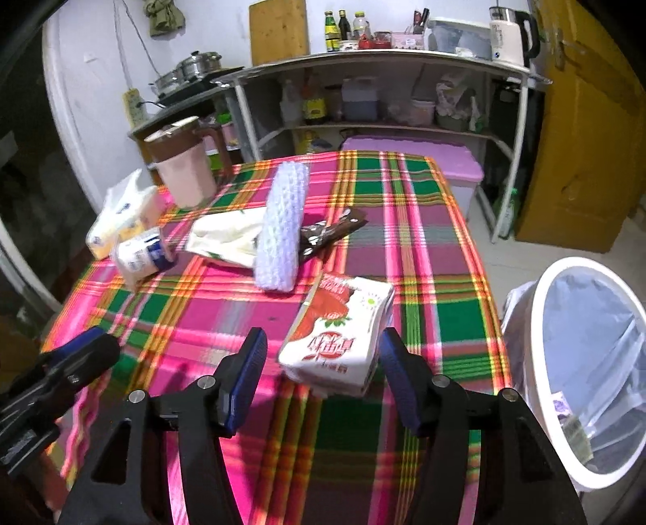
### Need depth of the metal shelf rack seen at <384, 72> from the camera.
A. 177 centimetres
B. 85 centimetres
B

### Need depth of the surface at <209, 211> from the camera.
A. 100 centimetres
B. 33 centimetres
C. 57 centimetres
B

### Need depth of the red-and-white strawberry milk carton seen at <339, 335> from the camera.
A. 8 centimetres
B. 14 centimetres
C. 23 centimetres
B

